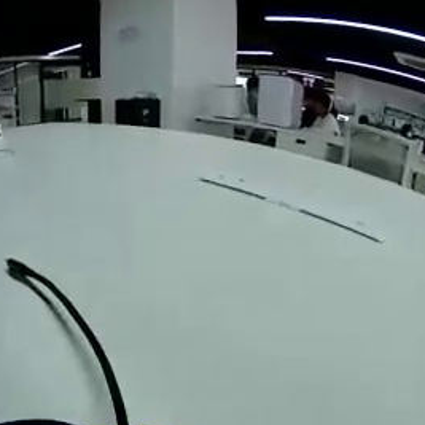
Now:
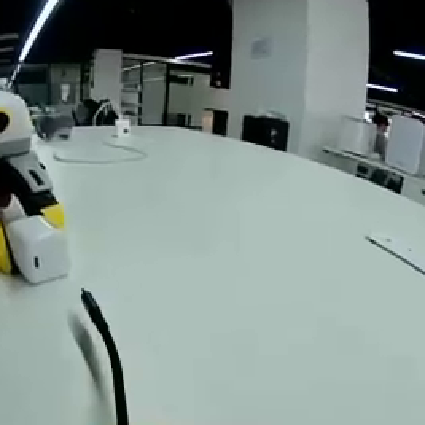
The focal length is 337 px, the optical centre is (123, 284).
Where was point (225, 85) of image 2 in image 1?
[95, 74]
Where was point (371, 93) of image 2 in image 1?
[245, 59]
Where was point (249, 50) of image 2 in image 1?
[117, 37]
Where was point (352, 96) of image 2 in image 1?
[221, 65]
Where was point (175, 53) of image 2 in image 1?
[47, 50]
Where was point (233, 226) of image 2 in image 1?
[81, 191]
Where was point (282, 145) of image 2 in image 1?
[155, 122]
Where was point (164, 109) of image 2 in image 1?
[41, 106]
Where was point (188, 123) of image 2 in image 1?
[66, 116]
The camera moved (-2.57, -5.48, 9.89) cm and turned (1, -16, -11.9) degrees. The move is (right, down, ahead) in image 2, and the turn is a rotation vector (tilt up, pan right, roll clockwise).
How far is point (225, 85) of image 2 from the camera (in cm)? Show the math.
Same point in image 1: (95, 74)
Lens distortion: too large to triangulate
Estimated depth ≈ 299.8 cm
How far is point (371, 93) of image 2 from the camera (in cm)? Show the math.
Same point in image 1: (245, 59)
Lens distortion: too large to triangulate
Estimated depth ≈ 383.9 cm
